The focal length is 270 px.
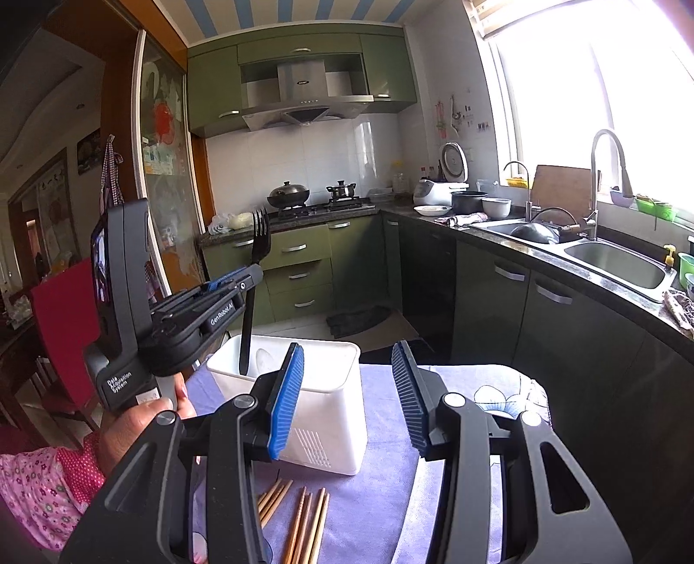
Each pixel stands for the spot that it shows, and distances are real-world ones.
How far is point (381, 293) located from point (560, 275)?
153.9cm

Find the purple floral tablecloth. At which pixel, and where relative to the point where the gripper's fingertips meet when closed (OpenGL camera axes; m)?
(381, 477), offset (0.040, -0.180, -0.114)

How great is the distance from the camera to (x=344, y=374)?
20.4 cm

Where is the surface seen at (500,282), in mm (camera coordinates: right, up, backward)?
(502, 13, -760)

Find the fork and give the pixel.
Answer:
(256, 260)

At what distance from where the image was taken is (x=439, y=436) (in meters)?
0.068

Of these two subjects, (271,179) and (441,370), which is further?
(271,179)

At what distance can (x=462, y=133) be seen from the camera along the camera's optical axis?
4.741 feet

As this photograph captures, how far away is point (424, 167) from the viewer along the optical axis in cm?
188.1

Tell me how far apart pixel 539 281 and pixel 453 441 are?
0.718 meters

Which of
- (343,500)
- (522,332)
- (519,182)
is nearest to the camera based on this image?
(343,500)

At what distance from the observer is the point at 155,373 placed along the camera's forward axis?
117 mm

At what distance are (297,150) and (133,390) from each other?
226.1 centimetres

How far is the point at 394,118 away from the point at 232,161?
4.855ft

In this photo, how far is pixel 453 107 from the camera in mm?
1416

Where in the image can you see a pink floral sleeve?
(38, 490)

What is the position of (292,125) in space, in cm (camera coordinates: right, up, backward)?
(-43.4, 134.9, -192.2)

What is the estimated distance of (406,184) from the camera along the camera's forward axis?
220.6cm

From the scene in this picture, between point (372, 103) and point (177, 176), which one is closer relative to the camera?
point (177, 176)

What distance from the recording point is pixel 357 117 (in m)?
1.986
